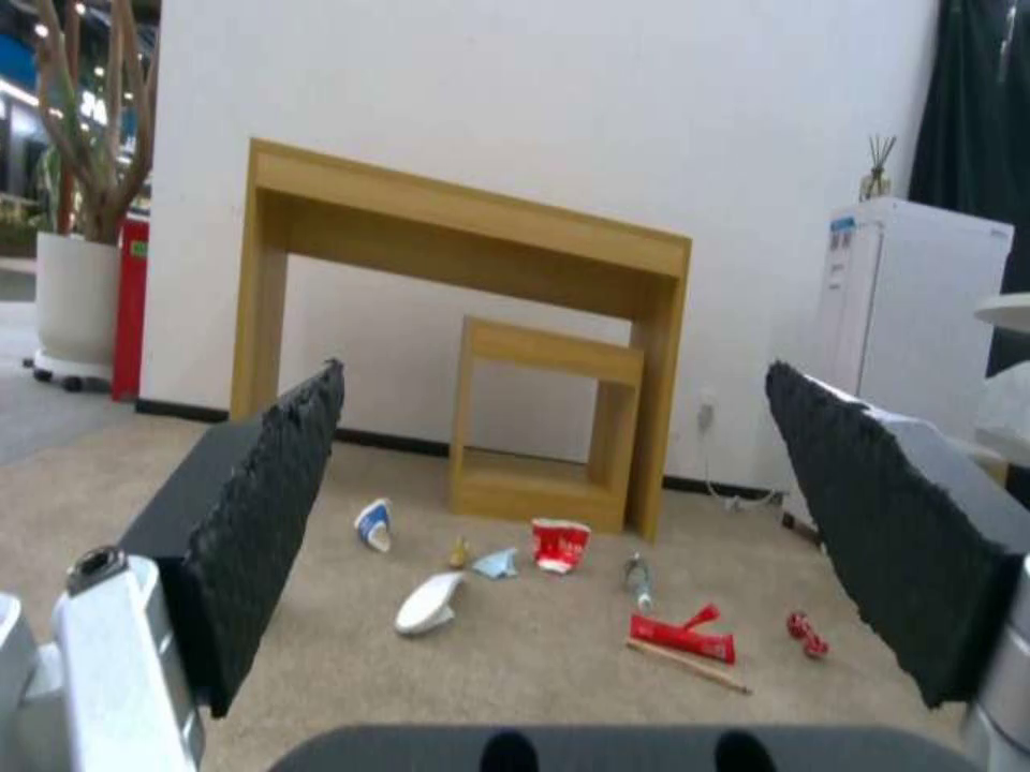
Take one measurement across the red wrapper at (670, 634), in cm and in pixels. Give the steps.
True size ≈ 21.9 cm
Endpoints: (631, 624), (733, 650)
Size in the image = √((733 − 631)² + (650 − 624)²) = 105 px
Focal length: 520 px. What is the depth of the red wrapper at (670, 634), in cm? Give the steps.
Distance from the camera = focal length × true size ÷ size in the image = 520 × 21.9 ÷ 105 = 108.5 cm
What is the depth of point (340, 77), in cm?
200.9
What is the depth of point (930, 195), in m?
2.41
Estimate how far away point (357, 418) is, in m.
2.13
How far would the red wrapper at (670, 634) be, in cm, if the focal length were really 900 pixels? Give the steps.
Distance from the camera = focal length × true size ÷ size in the image = 900 × 21.9 ÷ 105 = 187.7 cm
